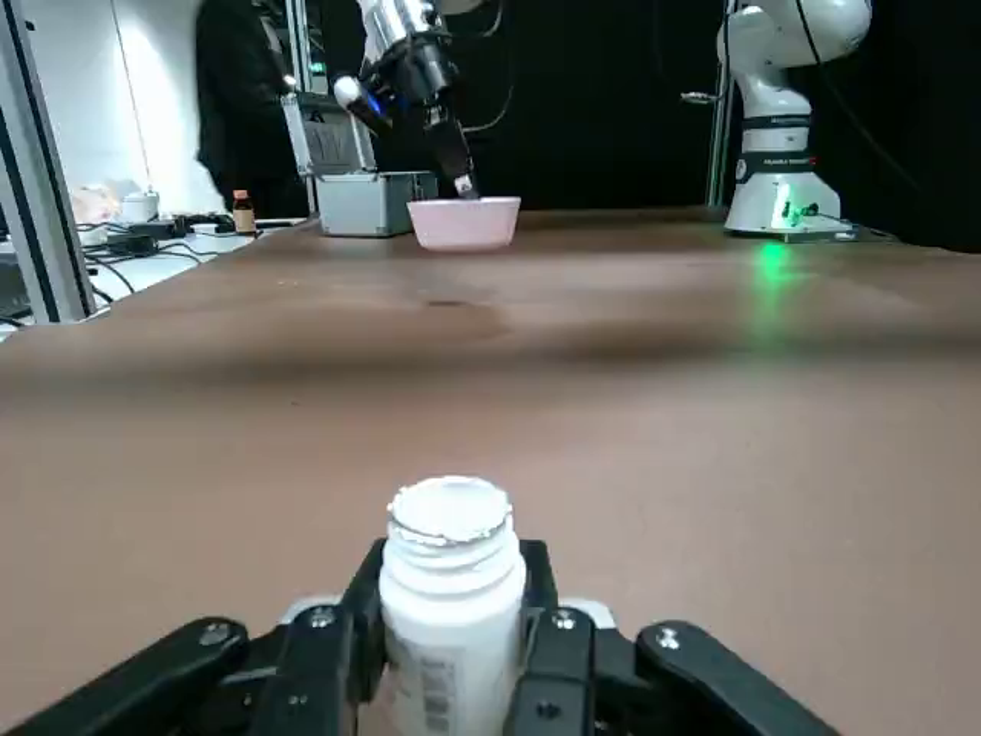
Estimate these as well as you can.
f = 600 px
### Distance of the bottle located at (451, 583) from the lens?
12.1 centimeters

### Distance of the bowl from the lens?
54.2 centimeters

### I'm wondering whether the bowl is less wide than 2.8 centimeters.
no

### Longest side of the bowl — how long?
9.3 centimeters

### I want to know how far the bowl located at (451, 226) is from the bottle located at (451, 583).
45.9 centimeters

